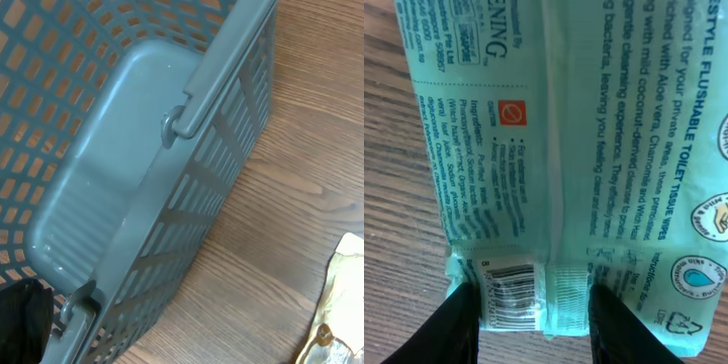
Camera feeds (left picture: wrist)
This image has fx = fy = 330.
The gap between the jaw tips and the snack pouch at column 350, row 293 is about 303 millimeters.
